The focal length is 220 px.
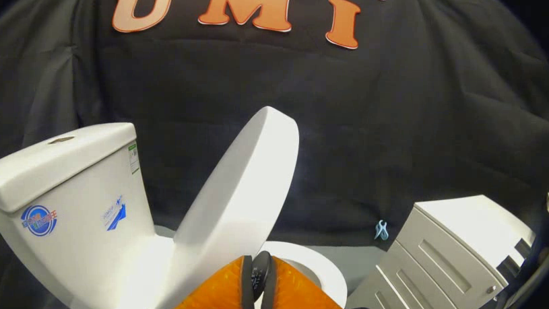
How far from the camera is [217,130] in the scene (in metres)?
0.96

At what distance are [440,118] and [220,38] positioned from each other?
1.32m

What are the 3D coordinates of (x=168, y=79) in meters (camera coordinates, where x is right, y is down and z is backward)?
(-0.455, -0.390, -0.844)

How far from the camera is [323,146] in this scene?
1076mm

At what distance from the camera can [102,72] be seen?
2.482ft

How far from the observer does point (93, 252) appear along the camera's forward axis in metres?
0.23

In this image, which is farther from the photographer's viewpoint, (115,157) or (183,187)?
(183,187)

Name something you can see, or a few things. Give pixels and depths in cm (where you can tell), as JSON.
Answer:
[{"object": "tank", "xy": [72, 188], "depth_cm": 20.8}, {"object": "half-raised toilet lid", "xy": [239, 202]}]

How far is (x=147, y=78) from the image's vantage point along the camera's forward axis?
2.697 feet

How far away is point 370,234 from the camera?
53.47 inches

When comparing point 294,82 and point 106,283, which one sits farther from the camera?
point 294,82

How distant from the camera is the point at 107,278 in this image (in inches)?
9.86

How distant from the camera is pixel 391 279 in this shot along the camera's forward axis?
1.708ft

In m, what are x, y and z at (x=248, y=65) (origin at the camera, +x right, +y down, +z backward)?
(-0.106, -0.446, -0.884)

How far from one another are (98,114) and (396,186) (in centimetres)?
175.6

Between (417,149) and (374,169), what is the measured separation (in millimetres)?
344

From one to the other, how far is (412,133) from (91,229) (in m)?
1.44
